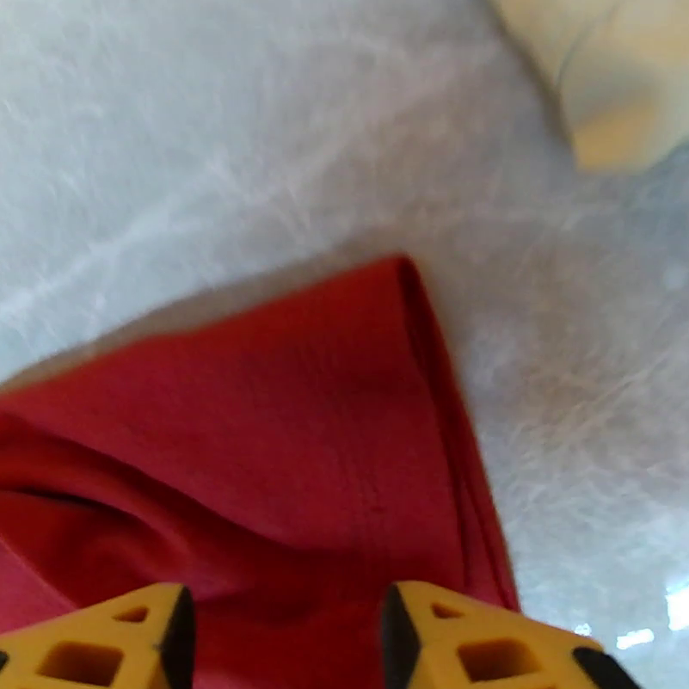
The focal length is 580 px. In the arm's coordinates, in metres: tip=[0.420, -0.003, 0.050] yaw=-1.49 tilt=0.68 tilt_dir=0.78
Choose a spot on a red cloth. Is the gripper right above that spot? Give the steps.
Red cloth: at (281, 459)
Where the gripper would land: (358, 519)
Gap right in the image ≈ -0.019 m
Gap up in the image ≈ 0.013 m
Image right, in the arm's axes = (cos(yaw), sin(yaw)) = (cos(-1.49), sin(-1.49)) = (0.081, -0.997)
Image up, in the arm's axes = (-sin(yaw), cos(yaw)) = (0.997, 0.081)
Move = gap right * image right + gap up * image up = -0.019 * (0.081, -0.997) + 0.013 * (0.997, 0.081) = (0.011, 0.020) m
New position = tip + move = (0.420, -0.003) + (0.011, 0.020) = (0.431, 0.017) m
Distance to move = sqrt(0.011^2 + 0.020^2) = 0.023 m
Lined up (within 0.02 m)? 0.023 >= 0.02, so no
